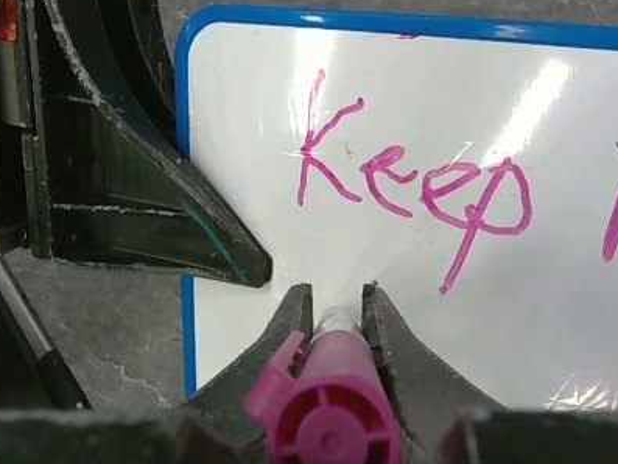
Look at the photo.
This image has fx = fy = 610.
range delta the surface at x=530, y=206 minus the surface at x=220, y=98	-5cm
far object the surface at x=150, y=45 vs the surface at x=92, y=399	the surface at x=92, y=399
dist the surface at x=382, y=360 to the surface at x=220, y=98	15cm
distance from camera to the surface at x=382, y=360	10cm
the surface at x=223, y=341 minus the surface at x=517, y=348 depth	6cm
